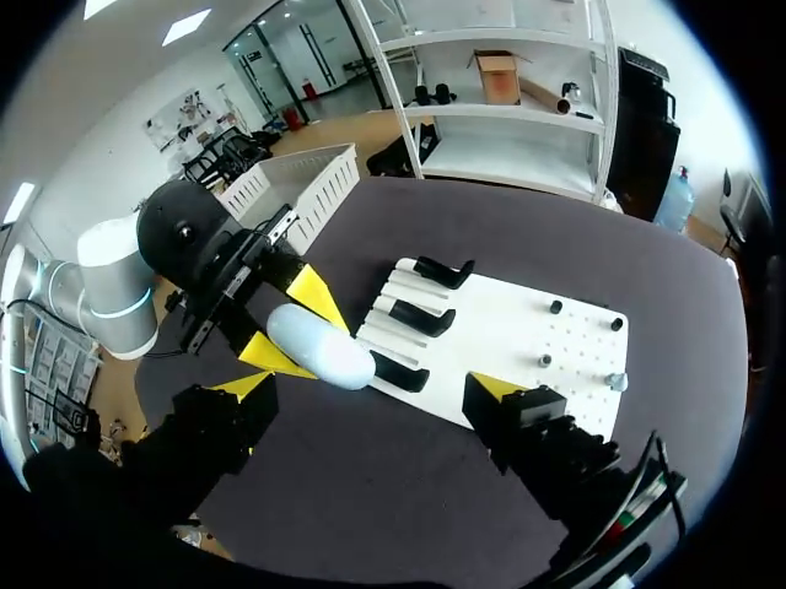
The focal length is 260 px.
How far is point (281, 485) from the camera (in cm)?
21.1
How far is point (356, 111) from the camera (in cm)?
327.4
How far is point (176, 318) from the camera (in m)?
0.441
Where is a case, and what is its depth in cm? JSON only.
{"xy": [321, 347], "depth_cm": 10.3}
